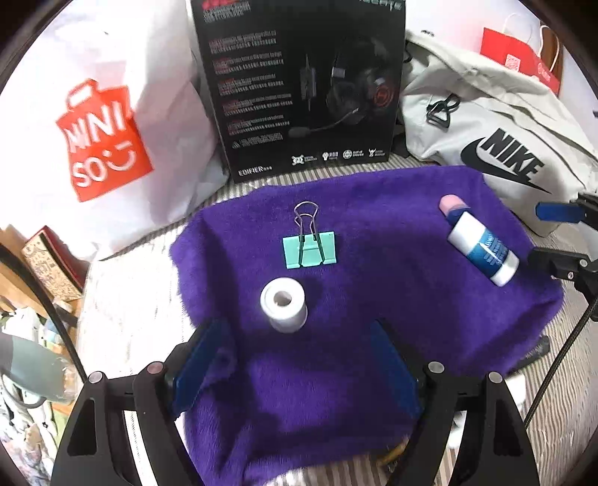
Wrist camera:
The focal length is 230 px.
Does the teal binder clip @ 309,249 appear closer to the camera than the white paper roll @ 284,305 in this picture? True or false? False.
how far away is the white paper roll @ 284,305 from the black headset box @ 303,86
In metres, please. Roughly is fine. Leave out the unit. 0.21
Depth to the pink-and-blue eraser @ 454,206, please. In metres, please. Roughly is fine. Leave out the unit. 0.20
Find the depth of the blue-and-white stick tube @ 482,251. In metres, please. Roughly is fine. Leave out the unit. 0.16
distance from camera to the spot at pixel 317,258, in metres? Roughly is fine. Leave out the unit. 0.19
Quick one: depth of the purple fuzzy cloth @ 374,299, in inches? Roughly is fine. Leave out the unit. 7
